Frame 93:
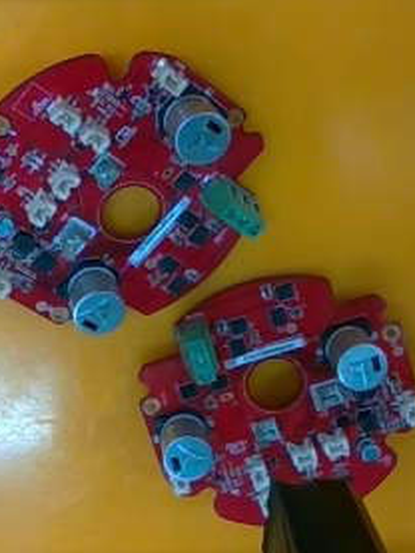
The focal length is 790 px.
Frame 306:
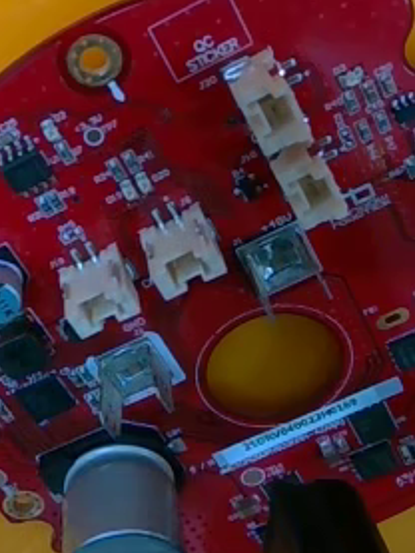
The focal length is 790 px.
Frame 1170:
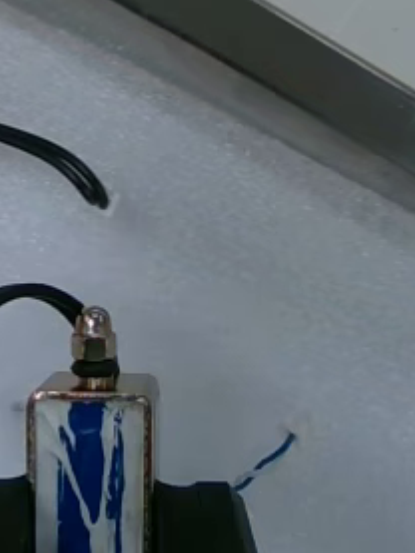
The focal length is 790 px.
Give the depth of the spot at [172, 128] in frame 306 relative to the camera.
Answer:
Maybe 3.5 in.
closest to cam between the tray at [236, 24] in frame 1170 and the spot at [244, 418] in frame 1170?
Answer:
Closer: the tray at [236, 24] in frame 1170
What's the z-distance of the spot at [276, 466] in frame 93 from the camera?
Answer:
Looks like 11.3 in.
